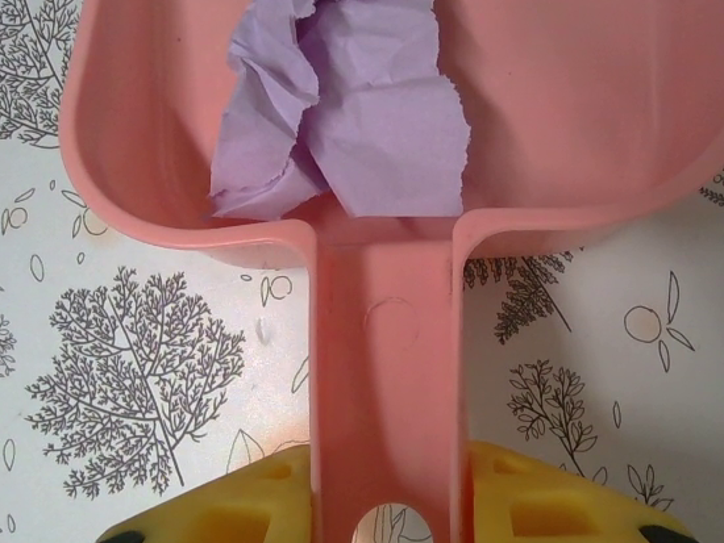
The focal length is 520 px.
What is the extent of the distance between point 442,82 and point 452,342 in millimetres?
57

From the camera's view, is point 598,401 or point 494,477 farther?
point 598,401

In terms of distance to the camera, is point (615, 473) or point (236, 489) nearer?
point (236, 489)

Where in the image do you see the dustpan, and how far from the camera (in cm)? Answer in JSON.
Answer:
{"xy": [590, 92], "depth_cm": 12.1}

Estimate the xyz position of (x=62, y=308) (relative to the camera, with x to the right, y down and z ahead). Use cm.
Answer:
(-8.3, 1.0, 14.5)

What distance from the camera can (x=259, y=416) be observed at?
13.0cm

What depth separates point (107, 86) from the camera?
118 millimetres

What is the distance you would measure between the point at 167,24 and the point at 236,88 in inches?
1.95

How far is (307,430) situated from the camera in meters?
0.127

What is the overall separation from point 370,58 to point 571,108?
5.0cm

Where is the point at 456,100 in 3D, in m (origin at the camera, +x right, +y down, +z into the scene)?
(0.019, -0.035, 0.104)

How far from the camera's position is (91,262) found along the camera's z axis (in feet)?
0.474

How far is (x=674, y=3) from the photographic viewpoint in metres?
0.113

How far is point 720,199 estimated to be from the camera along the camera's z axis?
0.115 metres

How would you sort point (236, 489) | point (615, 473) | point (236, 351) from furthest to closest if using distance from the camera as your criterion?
1. point (236, 351)
2. point (615, 473)
3. point (236, 489)

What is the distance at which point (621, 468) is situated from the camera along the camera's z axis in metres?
0.112

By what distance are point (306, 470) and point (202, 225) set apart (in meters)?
0.070

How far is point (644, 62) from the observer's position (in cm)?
12.0
